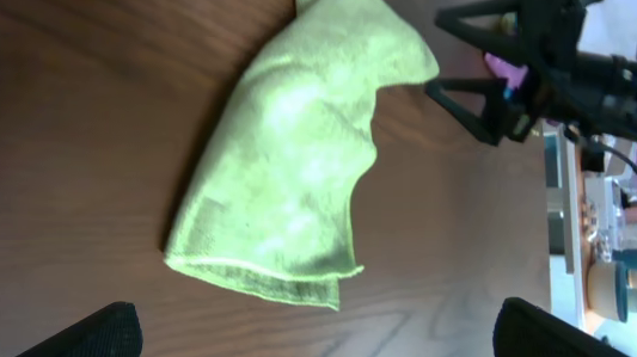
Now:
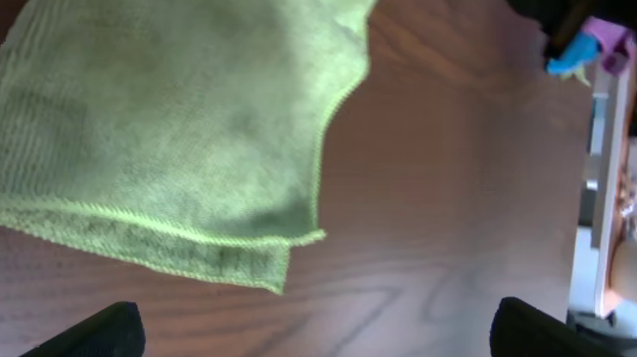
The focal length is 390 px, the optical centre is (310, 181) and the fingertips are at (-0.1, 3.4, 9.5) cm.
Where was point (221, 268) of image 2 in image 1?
[301, 295]
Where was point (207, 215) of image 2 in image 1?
[289, 262]
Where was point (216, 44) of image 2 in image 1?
[293, 156]
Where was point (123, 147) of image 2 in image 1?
[247, 223]
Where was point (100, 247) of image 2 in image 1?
[234, 286]
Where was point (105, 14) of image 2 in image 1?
[242, 152]
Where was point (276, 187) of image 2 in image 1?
[327, 240]
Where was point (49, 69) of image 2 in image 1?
[218, 185]
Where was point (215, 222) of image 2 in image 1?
[294, 266]
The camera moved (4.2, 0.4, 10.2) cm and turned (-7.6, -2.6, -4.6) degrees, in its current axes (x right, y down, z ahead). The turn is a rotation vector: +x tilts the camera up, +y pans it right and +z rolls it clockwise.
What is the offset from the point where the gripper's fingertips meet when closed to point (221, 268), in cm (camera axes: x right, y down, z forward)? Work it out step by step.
Match in image 1: (301, 295)
Lens distortion: small
With the camera's turn undone = (301, 295) rotated by (7.6, 2.6, 4.6) degrees = (312, 240)
Parallax in x = 312 - 221 = 91 px
Pixels from centre = 312 - 310 = 2 px
Depth = (focal length × move right - pixels from centre × move ahead) / parallax = (390 × 4.2 - 2 × 10.2) / 91 = (1638 - 20.4) / 91 = 1617.6 / 91 = 17.8 cm
Right of the camera = (x - centre x) × depth / focal length = (221 - 310) × 17.8 / 390 = -4.1 cm
Down from the camera = (y - centre y) × depth / focal length = (268 - 181) × 17.8 / 390 = 4.0 cm
Offset = (right, down, depth) - fingertips = (-4.1, 4.0, 17.8) - (-0.1, 3.4, 9.5) = (-4.0, 0.6, 8.3) cm
Would the fingertips close on that exact spot? no
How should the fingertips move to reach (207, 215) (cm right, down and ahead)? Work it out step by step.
Match in image 1: (289, 262)
Lens distortion: small
With the camera's turn undone = (289, 262) rotated by (7.6, 2.6, 4.6) degrees = (303, 208)
Parallax in x = 303 - 207 = 96 px
Pixels from centre = 303 - 310 = -7 px
Depth = (focal length × move right - pixels from centre × move ahead) / parallax = (390 × 4.2 - (-7) × 10.2) / 96 = (1638 - (-71.4)) / 96 = 1709.4 / 96 = 17.8 cm
Right of the camera = (x - centre x) × depth / focal length = (207 - 310) × 17.8 / 390 = -4.7 cm
Down from the camera = (y - centre y) × depth / focal length = (215 - 181) × 17.8 / 390 = 1.6 cm
Offset = (right, down, depth) - fingertips = (-4.7, 1.6, 17.8) - (-0.1, 3.4, 9.5) = (-4.6, -1.8, 8.3) cm
Would the fingertips close on that exact spot? no
